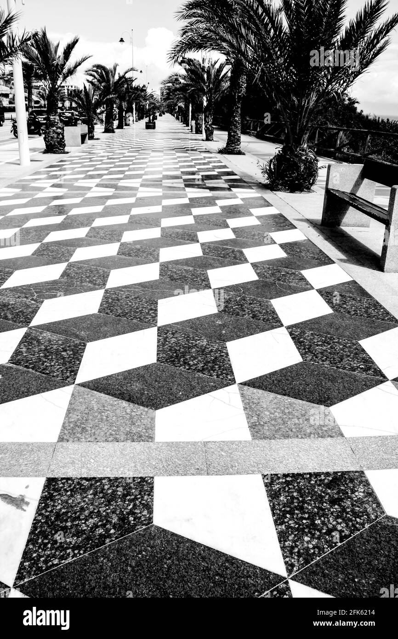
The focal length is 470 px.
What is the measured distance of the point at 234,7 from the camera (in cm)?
867

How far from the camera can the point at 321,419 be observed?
225cm

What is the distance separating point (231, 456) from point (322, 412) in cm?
58

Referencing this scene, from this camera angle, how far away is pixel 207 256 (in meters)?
4.77

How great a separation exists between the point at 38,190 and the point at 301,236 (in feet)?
17.0

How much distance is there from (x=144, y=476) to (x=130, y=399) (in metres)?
0.57

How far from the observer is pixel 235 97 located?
14.2m

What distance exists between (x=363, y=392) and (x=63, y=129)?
52.1 feet

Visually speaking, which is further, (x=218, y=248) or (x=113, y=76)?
(x=113, y=76)

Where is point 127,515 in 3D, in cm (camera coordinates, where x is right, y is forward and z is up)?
(-25, 169, -70)

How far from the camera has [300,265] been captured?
450 cm

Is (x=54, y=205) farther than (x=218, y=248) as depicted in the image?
Yes

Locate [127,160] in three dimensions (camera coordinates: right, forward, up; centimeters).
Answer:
(-202, 1347, 453)

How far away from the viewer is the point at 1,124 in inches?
1164

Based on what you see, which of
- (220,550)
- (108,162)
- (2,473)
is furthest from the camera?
(108,162)

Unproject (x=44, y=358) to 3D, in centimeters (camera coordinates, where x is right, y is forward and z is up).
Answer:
(-91, 278, -23)

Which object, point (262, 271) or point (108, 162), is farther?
point (108, 162)

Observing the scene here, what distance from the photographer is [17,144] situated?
728 inches

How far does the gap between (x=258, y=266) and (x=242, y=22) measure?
19.7 feet

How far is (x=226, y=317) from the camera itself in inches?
132

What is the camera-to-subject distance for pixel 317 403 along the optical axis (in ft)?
7.80

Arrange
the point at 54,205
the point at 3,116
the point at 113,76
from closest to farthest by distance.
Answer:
the point at 54,205 < the point at 113,76 < the point at 3,116

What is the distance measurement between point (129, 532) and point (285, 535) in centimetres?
54
